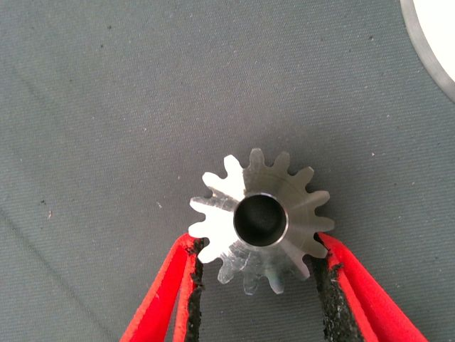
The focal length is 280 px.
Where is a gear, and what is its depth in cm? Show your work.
Pixel: (261, 224)
Endpoints: (226, 177), (306, 278)
Size in the image = sqrt((306 - 226)^2 + (278 - 177)^2) = 129 px
True size: about 4.0 cm
Distance from the camera = focal length * true size / size in the image = 280 * 4.0 / 129 = 8.7 cm
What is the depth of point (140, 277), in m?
0.10
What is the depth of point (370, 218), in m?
0.10
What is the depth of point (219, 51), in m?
0.11
